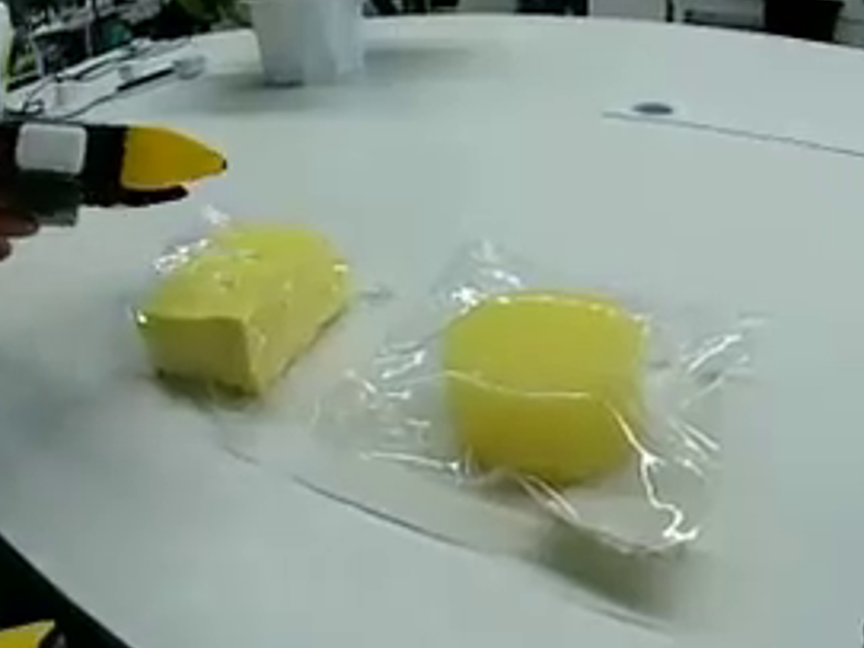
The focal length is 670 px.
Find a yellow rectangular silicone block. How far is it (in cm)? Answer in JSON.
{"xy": [247, 304], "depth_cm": 28.8}
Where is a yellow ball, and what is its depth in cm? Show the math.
Position in the image: (543, 365)
Edge pixels: (447, 389), (639, 389)
Size in pixels = 639 - 447 = 192 px
True size ~ 6.8 cm
Depth = focal length * true size / size in pixels = 670 * 6.8 / 192 = 23.7 cm
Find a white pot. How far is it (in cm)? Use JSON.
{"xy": [310, 30], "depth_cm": 74.0}
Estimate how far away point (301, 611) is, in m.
0.20
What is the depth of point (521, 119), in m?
0.60
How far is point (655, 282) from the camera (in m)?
0.35
